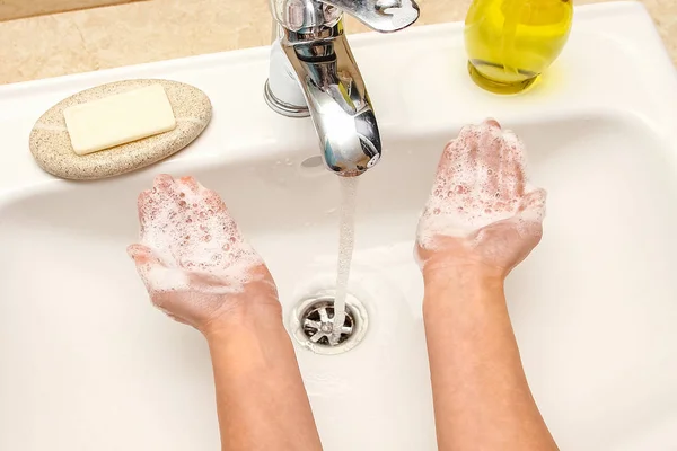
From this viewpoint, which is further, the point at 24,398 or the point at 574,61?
the point at 574,61

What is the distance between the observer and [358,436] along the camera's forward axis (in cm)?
54

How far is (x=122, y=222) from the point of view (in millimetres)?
572

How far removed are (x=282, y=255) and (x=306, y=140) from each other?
12cm

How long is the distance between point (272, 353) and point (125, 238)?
6.5 inches

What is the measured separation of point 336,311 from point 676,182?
28 centimetres

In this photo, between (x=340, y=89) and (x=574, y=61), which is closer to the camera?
(x=340, y=89)

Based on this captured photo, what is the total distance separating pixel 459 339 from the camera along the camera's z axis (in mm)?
509

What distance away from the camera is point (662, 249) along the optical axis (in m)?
0.54

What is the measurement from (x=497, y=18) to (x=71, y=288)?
38 centimetres

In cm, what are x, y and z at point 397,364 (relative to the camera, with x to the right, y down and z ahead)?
(5, 11, 57)

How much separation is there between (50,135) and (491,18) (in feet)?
1.10

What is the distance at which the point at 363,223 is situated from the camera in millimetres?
630

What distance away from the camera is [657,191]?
0.55m

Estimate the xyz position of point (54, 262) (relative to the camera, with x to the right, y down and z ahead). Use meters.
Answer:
(-0.22, 0.03, 0.56)

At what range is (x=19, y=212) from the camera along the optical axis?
21.1 inches

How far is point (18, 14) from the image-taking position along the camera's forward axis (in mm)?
612

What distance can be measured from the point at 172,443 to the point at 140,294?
12cm

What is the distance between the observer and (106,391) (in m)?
0.53

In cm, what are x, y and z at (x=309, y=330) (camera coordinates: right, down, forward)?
(-2, 9, 60)
